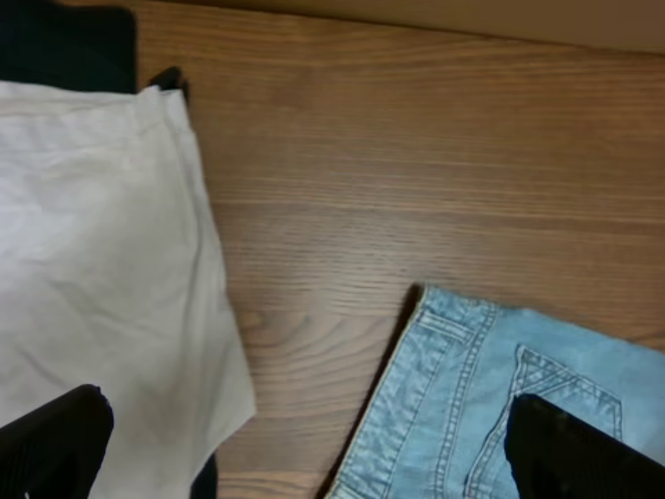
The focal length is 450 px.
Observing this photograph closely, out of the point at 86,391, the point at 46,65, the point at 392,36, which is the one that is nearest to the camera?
the point at 86,391

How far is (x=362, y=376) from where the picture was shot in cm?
36.7

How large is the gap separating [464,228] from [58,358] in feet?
1.08

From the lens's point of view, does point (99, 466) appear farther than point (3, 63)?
No

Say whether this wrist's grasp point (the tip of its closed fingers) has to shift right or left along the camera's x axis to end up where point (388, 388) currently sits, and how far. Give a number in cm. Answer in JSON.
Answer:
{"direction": "right", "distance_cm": 5.1}

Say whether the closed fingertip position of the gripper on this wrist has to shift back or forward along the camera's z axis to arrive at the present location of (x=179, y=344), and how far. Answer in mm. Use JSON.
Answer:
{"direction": "forward", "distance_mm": 224}

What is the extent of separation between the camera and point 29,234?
11.97 inches

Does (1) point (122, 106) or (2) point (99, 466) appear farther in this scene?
(1) point (122, 106)

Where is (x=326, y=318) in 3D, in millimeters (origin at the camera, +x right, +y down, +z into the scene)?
(-6, 56, 367)

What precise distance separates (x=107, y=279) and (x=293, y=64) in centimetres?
23.0

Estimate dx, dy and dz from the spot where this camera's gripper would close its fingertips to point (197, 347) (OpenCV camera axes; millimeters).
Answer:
(-92, 37, 226)

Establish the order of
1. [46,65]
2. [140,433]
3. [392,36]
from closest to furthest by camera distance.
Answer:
[140,433], [46,65], [392,36]

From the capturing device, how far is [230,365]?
330 millimetres

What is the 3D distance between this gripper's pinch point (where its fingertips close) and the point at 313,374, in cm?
27.4

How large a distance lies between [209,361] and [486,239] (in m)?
0.25

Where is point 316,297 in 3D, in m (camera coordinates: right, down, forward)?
(-0.013, 0.039, 0.367)

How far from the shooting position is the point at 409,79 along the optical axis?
0.40 meters

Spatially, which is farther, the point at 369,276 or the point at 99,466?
the point at 369,276

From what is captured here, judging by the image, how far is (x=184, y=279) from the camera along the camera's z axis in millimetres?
325

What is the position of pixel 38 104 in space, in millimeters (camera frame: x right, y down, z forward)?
(-218, -107, 319)

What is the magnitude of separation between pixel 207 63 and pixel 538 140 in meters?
0.30

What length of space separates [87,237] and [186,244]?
70 mm

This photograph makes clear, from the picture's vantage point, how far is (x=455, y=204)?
0.39 metres

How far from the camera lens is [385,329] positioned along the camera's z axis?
37.4cm

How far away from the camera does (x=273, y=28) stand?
1.251 feet

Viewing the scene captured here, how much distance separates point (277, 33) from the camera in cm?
38.2

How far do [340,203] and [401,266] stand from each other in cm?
7.4
